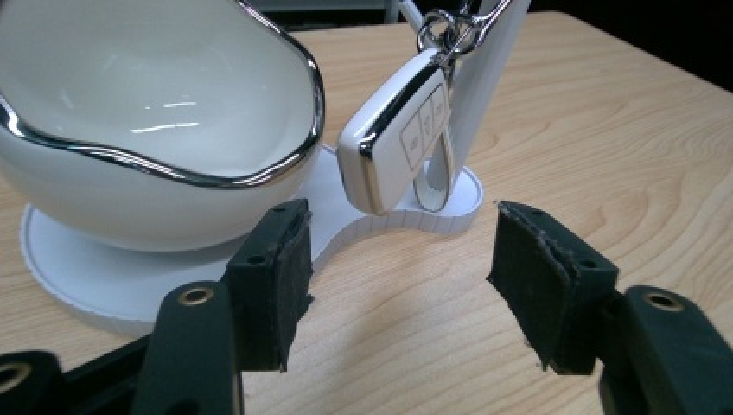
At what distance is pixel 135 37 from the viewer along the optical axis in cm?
19.0

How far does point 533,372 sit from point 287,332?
14.6cm

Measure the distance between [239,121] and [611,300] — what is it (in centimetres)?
19.9

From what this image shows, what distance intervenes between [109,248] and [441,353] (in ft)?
0.556

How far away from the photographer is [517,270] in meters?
0.090

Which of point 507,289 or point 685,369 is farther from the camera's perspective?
point 507,289

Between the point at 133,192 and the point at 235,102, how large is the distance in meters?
0.102

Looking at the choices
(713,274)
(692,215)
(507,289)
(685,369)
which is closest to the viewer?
(685,369)

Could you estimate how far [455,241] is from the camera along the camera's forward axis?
0.227m

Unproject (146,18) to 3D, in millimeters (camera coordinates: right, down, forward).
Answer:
(-108, -94, 184)

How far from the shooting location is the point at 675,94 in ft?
1.353

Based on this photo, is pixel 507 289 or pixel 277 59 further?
pixel 277 59

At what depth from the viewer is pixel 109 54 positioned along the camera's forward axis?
0.184 metres

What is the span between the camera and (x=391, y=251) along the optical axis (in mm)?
218

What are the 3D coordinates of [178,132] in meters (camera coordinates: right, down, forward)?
(-0.104, -0.042, 0.208)

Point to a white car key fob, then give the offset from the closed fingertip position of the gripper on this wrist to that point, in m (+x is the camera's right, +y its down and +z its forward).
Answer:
(393, 130), offset (-0.001, -0.033, 0.017)

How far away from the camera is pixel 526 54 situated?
0.446 m

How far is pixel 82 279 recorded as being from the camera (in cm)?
17.0
